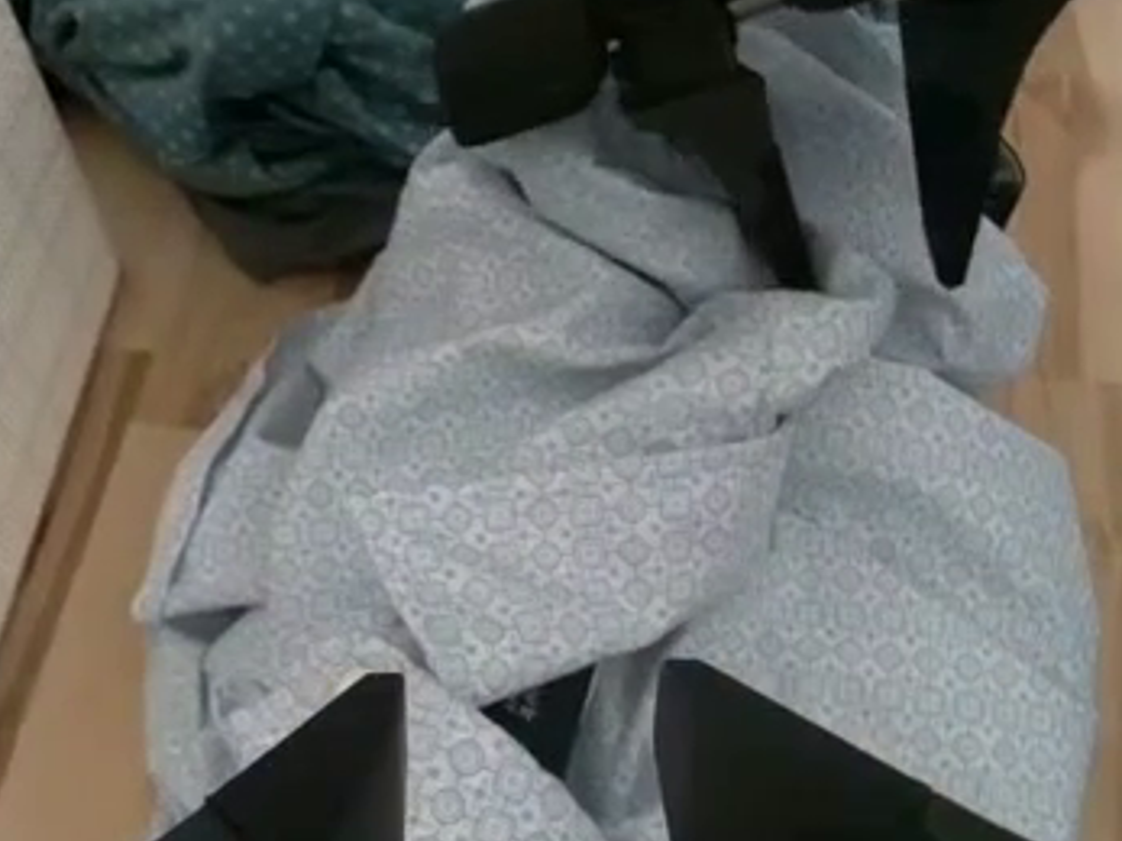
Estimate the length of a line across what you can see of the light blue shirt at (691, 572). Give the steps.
Real size: about 27.8 cm
Edges: (149, 661), (1074, 510)
Size in the image = sqrt((1074 - 149)^2 + (661 - 510)^2) = 937 px
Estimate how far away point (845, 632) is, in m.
0.291
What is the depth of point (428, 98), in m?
0.334
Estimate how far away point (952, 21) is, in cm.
23.9
